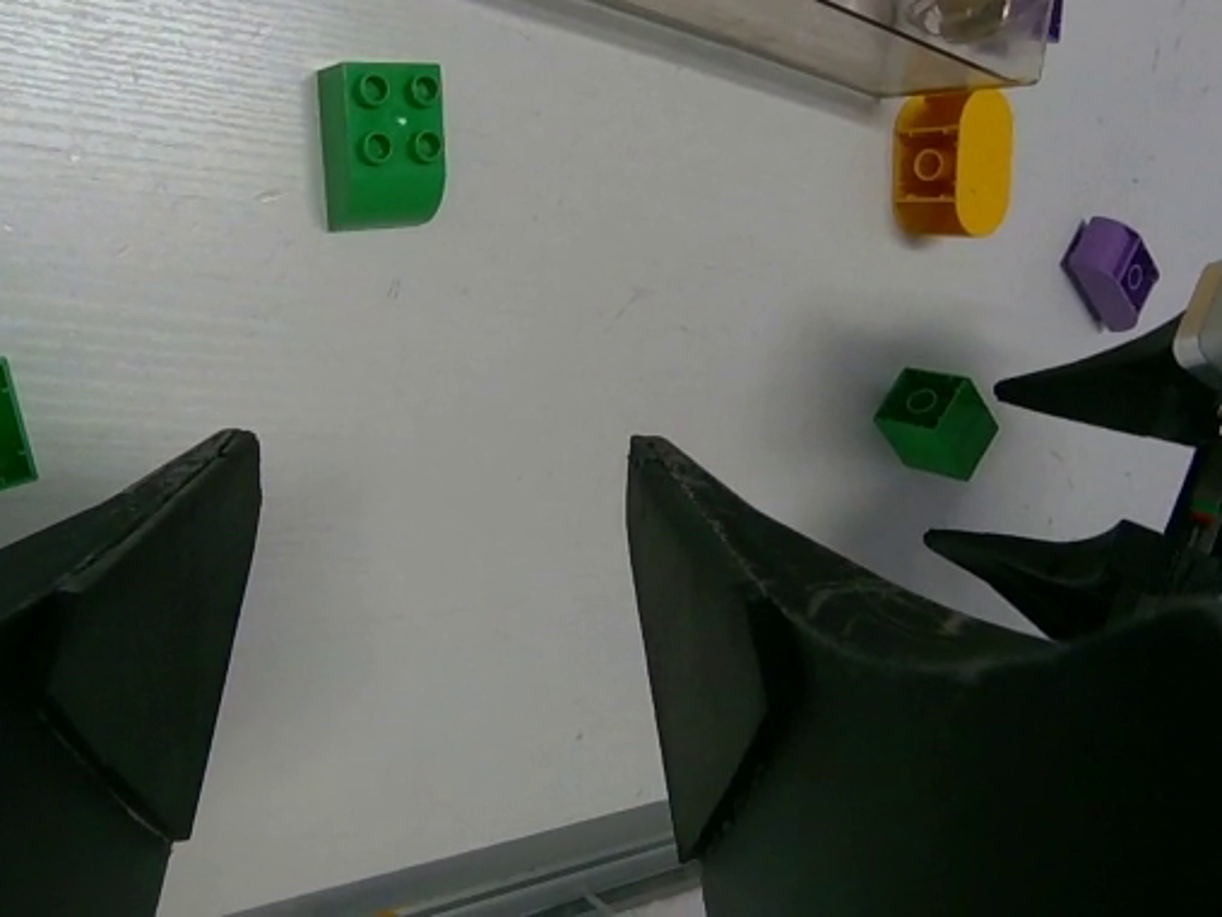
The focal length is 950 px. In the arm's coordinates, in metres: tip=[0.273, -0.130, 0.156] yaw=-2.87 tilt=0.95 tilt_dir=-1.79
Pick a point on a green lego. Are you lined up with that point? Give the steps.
Green lego: at (381, 109)
Where the gripper would land if lowered straight down: (183, 370)
Offset right in the picture ≈ 0.052 m
Offset up in the picture ≈ 0.074 m
Picture right, in the arm's axes = (cos(yaw), sin(yaw)) = (cos(-2.87), sin(-2.87)) = (-0.963, -0.268)
Picture up, in the arm's axes = (-sin(yaw), cos(yaw)) = (0.268, -0.963)
Move = offset right × picture right + offset up × picture up = 0.052 × (-0.963, -0.268) + 0.074 × (0.268, -0.963) = (-0.030, -0.085) m
New position = tip + move = (0.273, -0.130) + (-0.030, -0.085) = (0.243, -0.215) m
Distance to move = √((-0.030)² + (-0.085)²) = 0.090 m
Lined up (within 0.02 m)? 0.090 ≥ 0.02, so no
